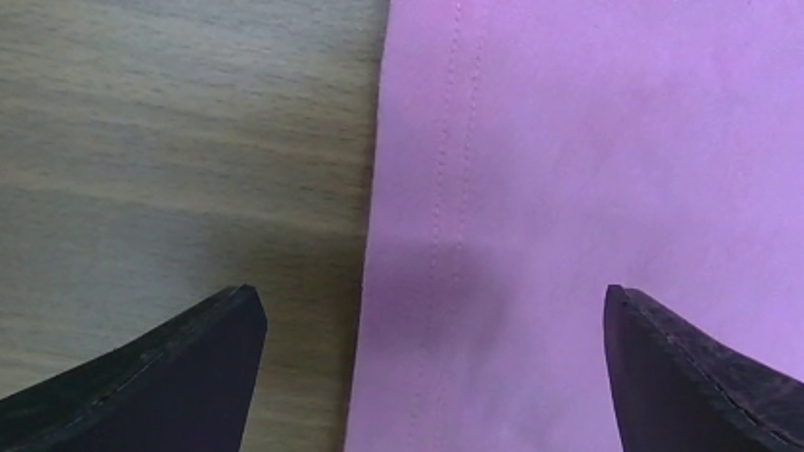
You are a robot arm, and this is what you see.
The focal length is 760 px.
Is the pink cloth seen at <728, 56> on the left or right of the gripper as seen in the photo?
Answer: Right, as far as I can tell.
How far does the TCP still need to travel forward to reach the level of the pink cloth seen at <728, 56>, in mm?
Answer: Something like 65 millimetres.
